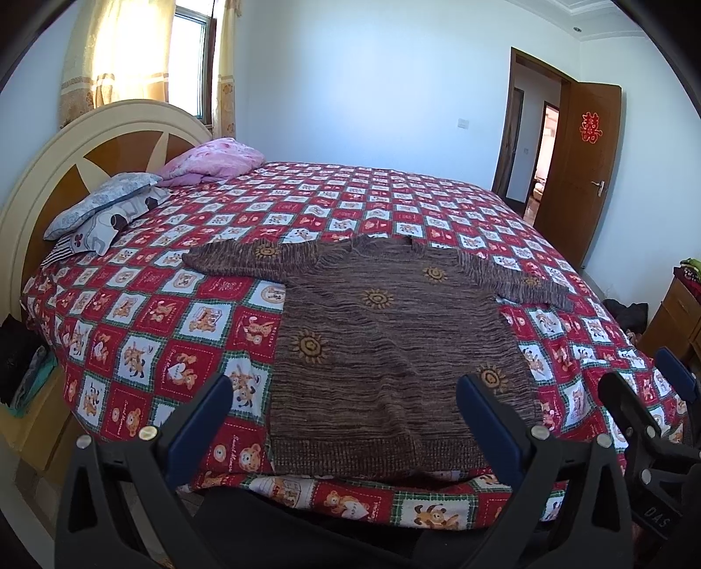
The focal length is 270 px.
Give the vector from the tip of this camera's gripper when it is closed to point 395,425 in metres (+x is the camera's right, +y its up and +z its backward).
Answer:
(0.062, -0.112, -0.151)

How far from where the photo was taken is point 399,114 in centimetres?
194.6

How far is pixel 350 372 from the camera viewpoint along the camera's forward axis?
1.138 ft

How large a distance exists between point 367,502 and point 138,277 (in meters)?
0.579

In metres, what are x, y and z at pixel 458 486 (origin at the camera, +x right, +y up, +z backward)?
(0.141, -0.230, -0.246)

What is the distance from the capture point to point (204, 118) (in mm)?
1466

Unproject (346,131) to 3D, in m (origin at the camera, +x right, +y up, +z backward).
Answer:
(0.034, 1.505, -2.085)

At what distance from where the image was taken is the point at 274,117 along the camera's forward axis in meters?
2.018

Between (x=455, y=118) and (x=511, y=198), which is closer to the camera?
(x=455, y=118)

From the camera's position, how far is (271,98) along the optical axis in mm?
1903

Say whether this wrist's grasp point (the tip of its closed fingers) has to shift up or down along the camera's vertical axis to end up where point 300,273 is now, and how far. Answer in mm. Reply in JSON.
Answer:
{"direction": "up", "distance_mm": 82}

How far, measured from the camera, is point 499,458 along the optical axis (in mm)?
67

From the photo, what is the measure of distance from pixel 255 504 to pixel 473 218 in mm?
1029

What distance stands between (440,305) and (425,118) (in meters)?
2.287

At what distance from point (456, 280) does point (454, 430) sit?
321mm

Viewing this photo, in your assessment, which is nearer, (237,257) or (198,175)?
(237,257)

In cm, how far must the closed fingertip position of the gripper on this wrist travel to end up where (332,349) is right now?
24.4

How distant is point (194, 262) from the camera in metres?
0.484

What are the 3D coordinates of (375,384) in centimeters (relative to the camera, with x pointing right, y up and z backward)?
(4.3, -11.2, -33.5)

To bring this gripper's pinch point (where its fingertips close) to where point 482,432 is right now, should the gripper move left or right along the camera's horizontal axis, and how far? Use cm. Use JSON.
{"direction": "right", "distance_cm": 5.3}

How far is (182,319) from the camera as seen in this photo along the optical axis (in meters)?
0.376

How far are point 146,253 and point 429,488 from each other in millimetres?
764

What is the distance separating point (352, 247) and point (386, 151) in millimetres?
2037

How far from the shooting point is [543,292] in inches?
19.01

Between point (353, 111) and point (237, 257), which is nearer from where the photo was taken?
point (237, 257)

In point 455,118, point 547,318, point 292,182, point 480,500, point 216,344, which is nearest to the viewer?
point 480,500

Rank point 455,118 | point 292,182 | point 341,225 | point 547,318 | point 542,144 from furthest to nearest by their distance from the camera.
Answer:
point 542,144, point 455,118, point 292,182, point 341,225, point 547,318
